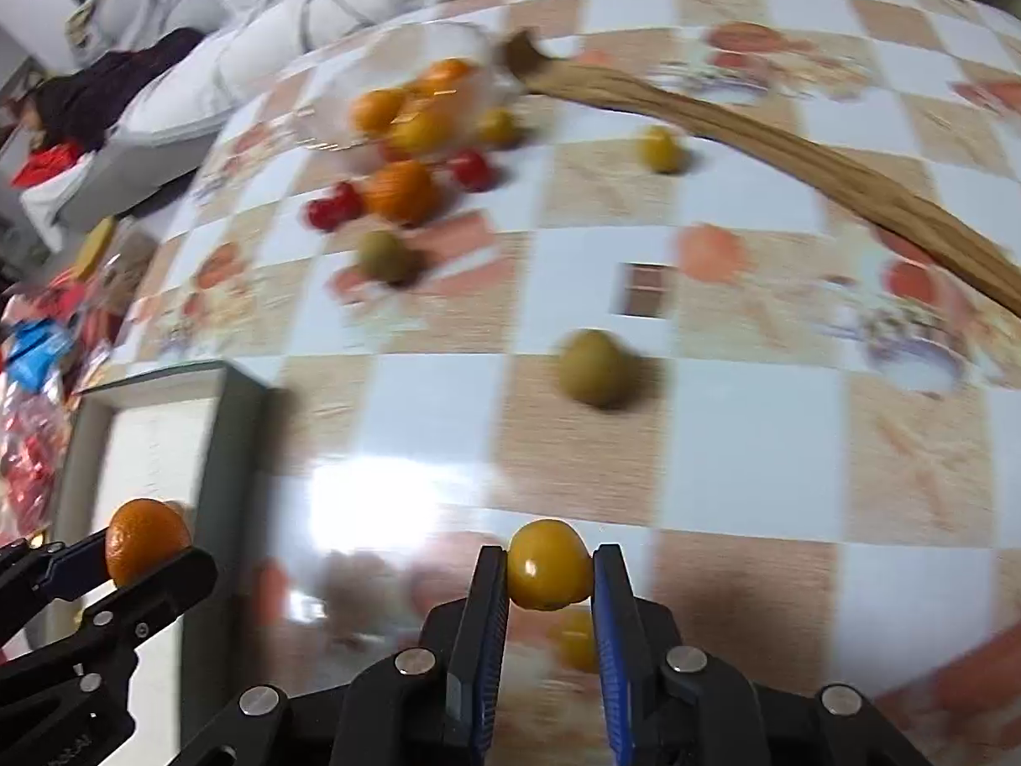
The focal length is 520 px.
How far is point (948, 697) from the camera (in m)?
0.12
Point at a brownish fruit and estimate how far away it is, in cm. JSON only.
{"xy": [146, 532], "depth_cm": 13.4}
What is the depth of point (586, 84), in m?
0.24
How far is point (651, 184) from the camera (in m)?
0.22
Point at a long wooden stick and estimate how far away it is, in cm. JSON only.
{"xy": [864, 191], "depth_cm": 17.6}
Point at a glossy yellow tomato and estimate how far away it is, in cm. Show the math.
Position in the image: (547, 555)
Edge pixels: (550, 519), (550, 610)
Size in the image = 610 − 519 = 91 px
Real size ≈ 2.1 cm
Depth = focal length × real size ÷ size in the image = 520 × 2.1 ÷ 91 = 12.0 cm
